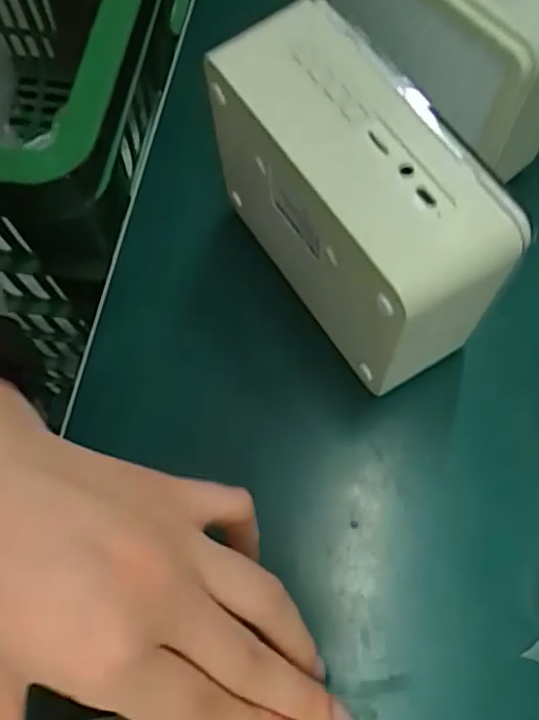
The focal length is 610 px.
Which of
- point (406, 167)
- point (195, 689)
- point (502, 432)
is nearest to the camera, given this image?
point (195, 689)

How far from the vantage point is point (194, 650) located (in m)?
0.182

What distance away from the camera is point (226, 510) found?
0.713 ft

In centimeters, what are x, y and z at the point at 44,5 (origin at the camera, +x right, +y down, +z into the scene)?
(-25.6, -40.4, 71.6)

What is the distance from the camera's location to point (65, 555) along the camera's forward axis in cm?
16.8

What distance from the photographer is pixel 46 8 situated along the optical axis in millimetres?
717

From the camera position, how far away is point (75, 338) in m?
0.470

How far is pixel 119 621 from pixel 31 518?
37mm

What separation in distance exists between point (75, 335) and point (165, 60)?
20.3 centimetres

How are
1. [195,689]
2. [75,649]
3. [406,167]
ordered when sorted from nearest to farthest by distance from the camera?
[75,649], [195,689], [406,167]

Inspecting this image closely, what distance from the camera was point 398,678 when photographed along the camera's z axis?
0.254 m

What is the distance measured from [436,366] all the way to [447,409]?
0.022 m

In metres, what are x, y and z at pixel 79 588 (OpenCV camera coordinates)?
(-0.051, 0.061, 0.165)

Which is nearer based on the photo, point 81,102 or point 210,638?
point 210,638

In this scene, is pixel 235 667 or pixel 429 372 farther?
pixel 429 372

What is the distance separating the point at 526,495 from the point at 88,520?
0.660 ft

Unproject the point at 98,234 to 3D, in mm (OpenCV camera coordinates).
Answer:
(-86, -63, 312)

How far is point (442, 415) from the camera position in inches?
11.75

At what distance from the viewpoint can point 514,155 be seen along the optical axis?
303mm

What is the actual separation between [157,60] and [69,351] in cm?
22.0

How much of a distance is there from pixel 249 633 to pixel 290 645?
0.019 metres

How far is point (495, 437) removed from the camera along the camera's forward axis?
0.287 m
